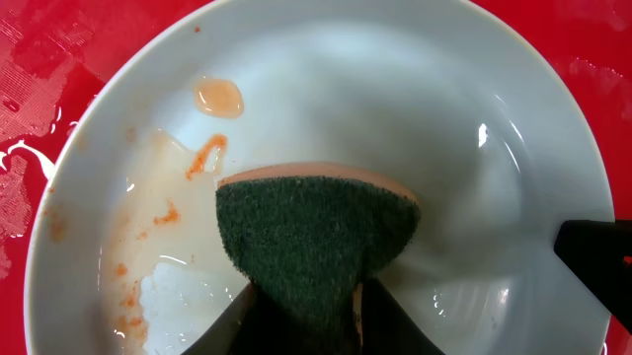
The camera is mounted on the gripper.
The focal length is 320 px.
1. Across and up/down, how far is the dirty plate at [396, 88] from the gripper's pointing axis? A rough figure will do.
30 mm to the right, then 50 mm up
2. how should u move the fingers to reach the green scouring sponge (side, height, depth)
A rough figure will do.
2 mm to the right, then 27 mm up, then 2 mm back
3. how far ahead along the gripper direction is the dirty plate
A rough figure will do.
about 49 mm
